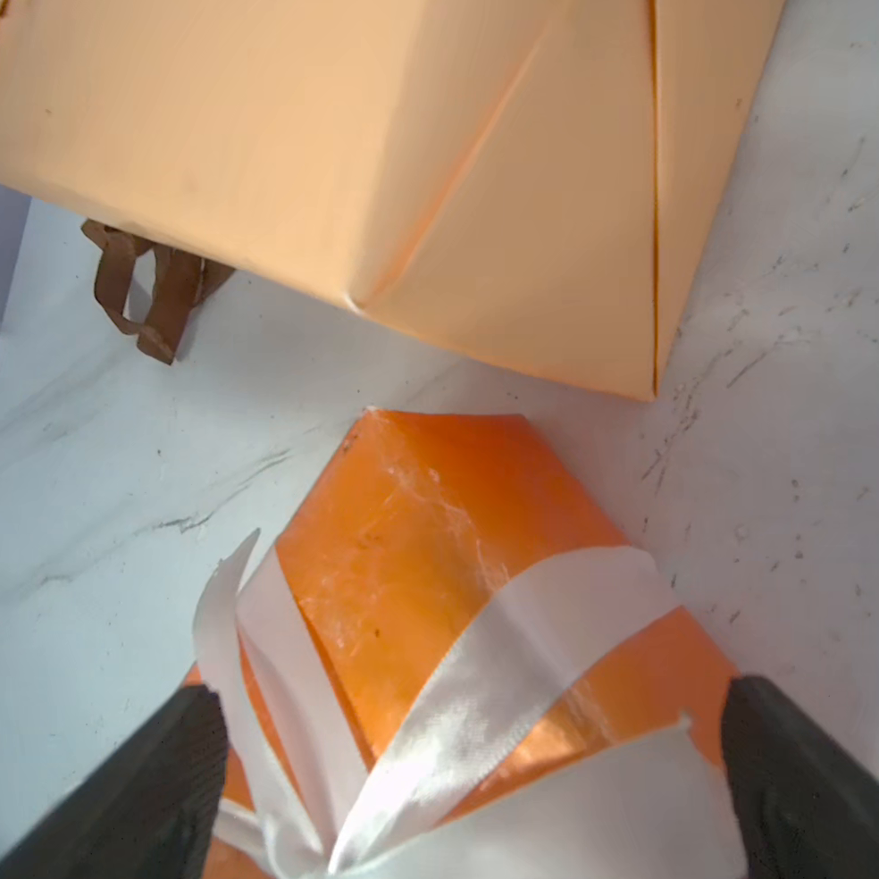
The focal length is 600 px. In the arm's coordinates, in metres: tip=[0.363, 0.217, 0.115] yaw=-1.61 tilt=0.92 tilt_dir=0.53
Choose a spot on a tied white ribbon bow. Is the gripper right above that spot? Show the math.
Tied white ribbon bow: pixel (615, 840)
Spot straight below the gripper: (526, 695)
Gap right in the image ≈ 0.015 m
Gap up in the image ≈ -0.018 m
Image right, in the arm's axes = (cos(yaw), sin(yaw)) = (cos(-1.61), sin(-1.61)) = (-0.039, -0.999)
Image up, in the arm's axes = (-sin(yaw), cos(yaw)) = (0.999, -0.039)
Move = gap right · image right + gap up · image up = 0.015 · (-0.039, -0.999) + (-0.018) · (0.999, -0.039) = (-0.019, -0.014) m
Target = tip + move = (0.363, 0.217) + (-0.019, -0.014) = (0.344, 0.203) m
Length of the move = √((-0.019)² + (-0.014)²) = 0.024 m
Lined up (within 0.02 m)? 0.024 ≥ 0.02, so no
